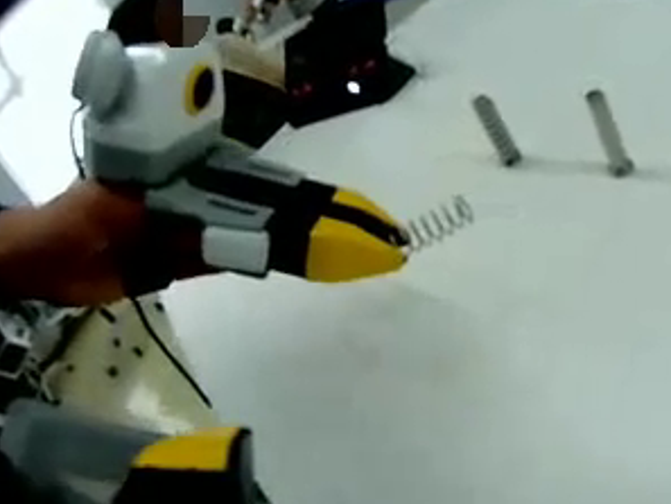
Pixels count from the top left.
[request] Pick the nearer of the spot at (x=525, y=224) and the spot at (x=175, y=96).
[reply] the spot at (x=175, y=96)
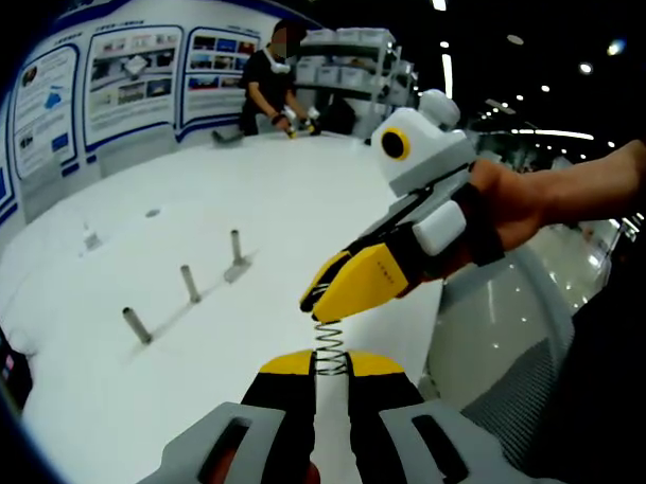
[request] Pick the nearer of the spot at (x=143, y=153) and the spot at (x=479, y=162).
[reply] the spot at (x=479, y=162)
